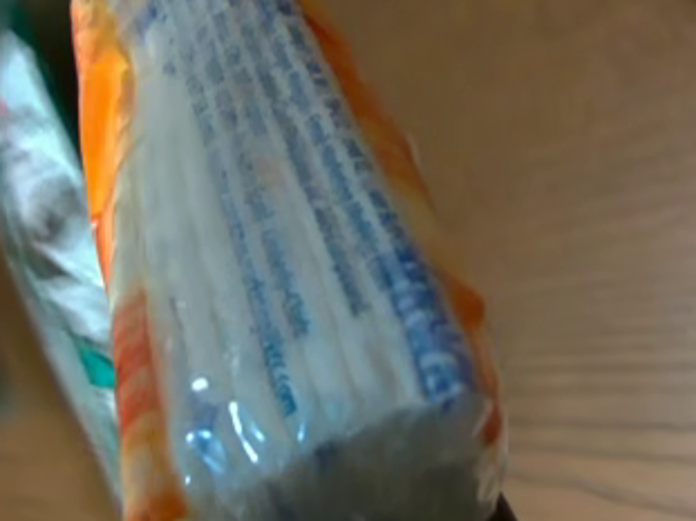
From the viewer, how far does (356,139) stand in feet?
0.260

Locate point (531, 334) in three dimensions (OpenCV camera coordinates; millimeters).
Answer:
(48, 19, 190)

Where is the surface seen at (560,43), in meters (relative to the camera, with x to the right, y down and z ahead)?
(0.046, -0.047, 0.155)

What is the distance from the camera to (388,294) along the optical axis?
6.8 cm

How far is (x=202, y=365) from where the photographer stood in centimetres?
6.9

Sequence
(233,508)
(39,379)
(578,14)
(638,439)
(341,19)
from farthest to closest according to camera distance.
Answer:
1. (39,379)
2. (341,19)
3. (638,439)
4. (578,14)
5. (233,508)

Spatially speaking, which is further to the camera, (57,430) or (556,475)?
(57,430)

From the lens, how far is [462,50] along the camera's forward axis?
17.4 centimetres

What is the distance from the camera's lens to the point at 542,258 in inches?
7.02

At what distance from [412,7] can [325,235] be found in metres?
0.125

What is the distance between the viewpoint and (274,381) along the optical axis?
66 mm

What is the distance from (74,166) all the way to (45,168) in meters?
0.017

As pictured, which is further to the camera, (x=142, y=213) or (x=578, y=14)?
(x=578, y=14)

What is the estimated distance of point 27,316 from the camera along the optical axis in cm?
49.4

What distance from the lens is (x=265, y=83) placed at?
85 millimetres

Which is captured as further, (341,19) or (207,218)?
(341,19)

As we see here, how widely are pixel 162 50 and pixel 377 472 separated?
6.0 cm

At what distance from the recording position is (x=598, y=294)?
0.560 feet

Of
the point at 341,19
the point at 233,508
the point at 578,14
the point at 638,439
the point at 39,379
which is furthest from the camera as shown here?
the point at 39,379

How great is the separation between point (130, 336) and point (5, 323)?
521 mm

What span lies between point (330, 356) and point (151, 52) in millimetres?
50

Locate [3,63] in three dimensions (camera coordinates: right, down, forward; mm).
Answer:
(-125, -72, 262)
